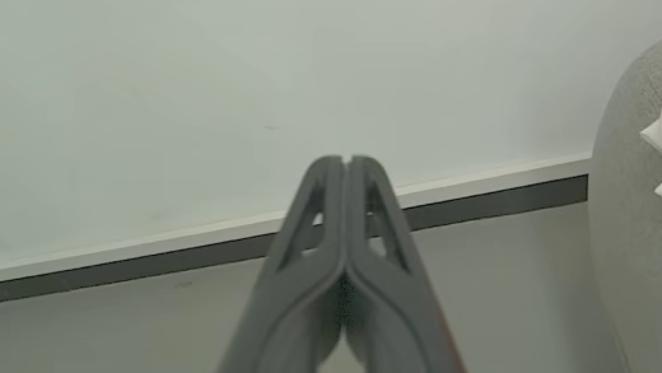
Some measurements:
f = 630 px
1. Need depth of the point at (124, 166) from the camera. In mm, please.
Approx. 800 millimeters.
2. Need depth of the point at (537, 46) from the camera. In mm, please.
Approx. 649 millimeters.
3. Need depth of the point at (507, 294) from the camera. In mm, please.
Approx. 698 millimeters.
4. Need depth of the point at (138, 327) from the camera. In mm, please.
Approx. 841 millimeters.
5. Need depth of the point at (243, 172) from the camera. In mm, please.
Approx. 789 millimeters.
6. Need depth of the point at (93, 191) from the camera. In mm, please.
Approx. 831 millimeters.
